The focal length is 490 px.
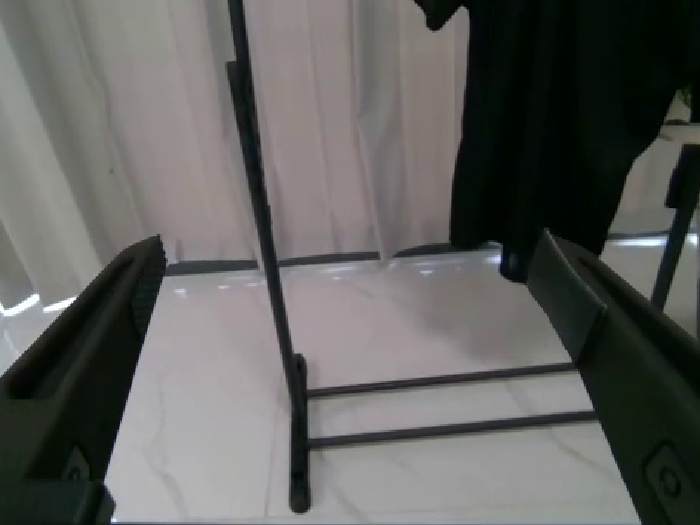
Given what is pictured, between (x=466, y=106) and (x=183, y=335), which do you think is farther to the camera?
(x=183, y=335)

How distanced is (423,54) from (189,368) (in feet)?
3.544

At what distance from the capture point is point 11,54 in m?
1.149

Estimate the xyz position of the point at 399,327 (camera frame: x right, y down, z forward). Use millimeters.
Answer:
(132, 175, 1310)

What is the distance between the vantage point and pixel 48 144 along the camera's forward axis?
126.9 centimetres

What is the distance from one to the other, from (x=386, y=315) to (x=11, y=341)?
110.9 cm

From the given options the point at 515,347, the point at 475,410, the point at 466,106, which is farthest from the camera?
the point at 515,347

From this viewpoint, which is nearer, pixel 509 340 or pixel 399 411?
pixel 399 411

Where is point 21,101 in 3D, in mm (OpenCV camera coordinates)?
(-882, -434, 1210)

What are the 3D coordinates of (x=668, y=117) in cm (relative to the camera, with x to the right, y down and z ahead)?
(46.7, -21.3, 74.2)

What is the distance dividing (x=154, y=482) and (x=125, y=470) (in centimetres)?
7.9

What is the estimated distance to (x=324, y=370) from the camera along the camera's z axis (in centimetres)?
117.7

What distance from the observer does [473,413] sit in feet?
3.390

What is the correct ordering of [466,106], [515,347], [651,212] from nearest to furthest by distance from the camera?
1. [466,106]
2. [515,347]
3. [651,212]

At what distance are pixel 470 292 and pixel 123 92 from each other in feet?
3.841

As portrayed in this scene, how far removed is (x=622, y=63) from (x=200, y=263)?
1.321 meters

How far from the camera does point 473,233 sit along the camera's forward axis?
933mm

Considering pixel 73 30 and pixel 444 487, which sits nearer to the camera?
pixel 444 487

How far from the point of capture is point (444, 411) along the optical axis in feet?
3.413

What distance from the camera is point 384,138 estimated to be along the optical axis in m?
1.482

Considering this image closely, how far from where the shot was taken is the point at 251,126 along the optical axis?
2.380 feet

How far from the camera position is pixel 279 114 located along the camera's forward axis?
1445 millimetres

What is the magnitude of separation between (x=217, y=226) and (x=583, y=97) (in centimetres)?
116.5
